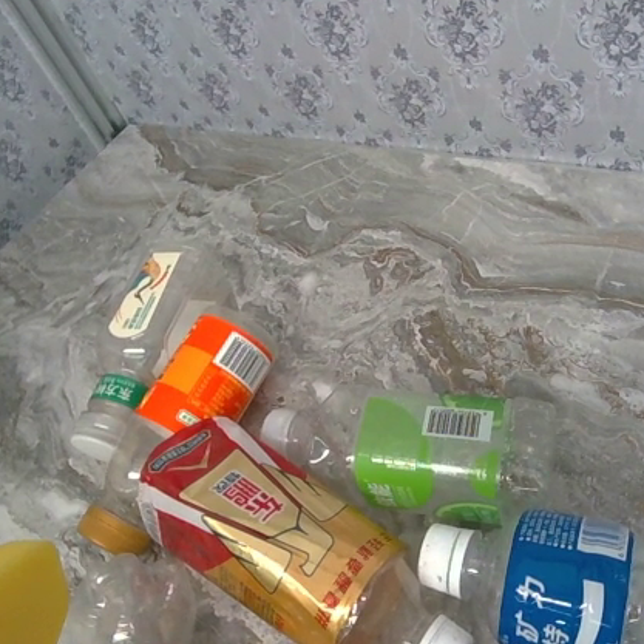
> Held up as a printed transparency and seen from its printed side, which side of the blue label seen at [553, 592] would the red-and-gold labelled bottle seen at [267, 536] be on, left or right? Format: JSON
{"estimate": "left"}
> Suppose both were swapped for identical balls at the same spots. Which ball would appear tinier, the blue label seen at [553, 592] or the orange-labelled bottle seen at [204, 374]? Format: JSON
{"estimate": "the orange-labelled bottle"}
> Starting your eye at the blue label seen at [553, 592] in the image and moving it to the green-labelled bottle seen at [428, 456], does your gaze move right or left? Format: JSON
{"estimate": "left"}
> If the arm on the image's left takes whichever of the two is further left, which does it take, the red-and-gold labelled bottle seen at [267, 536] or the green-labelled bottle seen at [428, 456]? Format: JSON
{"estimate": "the red-and-gold labelled bottle"}
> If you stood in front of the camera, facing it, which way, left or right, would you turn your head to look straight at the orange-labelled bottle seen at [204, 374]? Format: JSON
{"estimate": "right"}
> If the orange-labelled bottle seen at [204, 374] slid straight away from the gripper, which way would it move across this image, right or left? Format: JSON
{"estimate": "left"}
